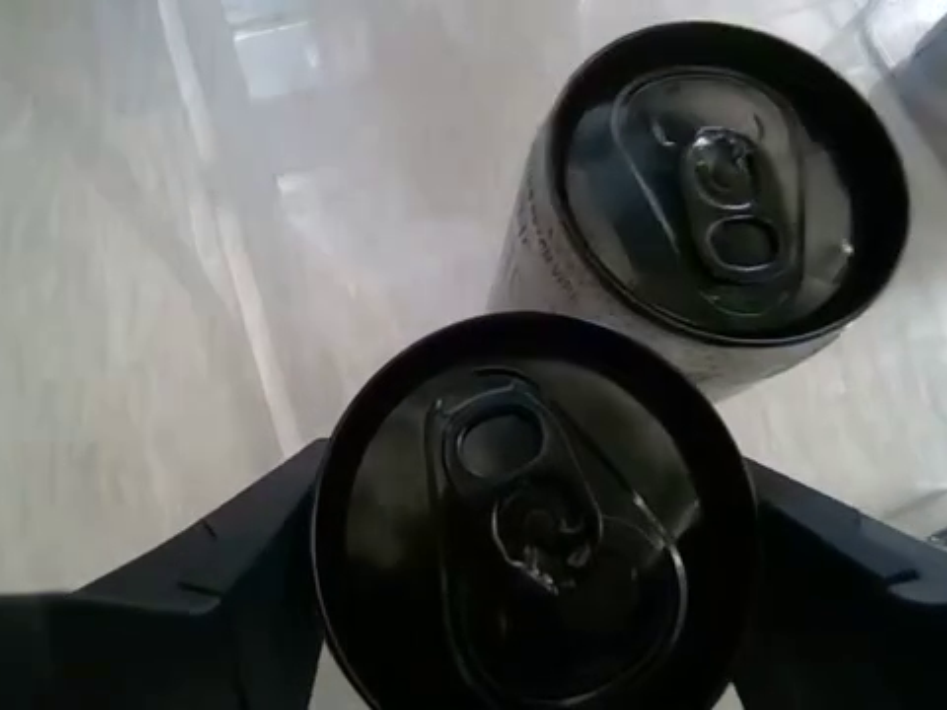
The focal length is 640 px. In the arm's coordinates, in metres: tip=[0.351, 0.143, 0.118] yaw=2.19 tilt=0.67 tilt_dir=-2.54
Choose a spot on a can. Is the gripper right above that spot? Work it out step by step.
Can: pixel (531, 511)
Where the gripper would land: (515, 467)
Gap right in the image: about -0.002 m
Gap up in the image: about -0.010 m
Image right, in the arm's axes = (cos(yaw), sin(yaw)) = (cos(2.19), sin(2.19)) = (-0.580, 0.814)
Image up, in the arm's axes = (-sin(yaw), cos(yaw)) = (-0.814, -0.580)
Move = gap right * image right + gap up * image up = -0.002 * (-0.580, 0.814) + (-0.010) * (-0.814, -0.580) = (0.009, 0.004) m
New position = tip + move = (0.351, 0.143) + (0.009, 0.004) = (0.360, 0.147) m
Distance to move = sqrt(0.009^2 + 0.004^2) = 0.010 m
Lined up (within 0.02 m)? 0.010 < 0.02, so yes
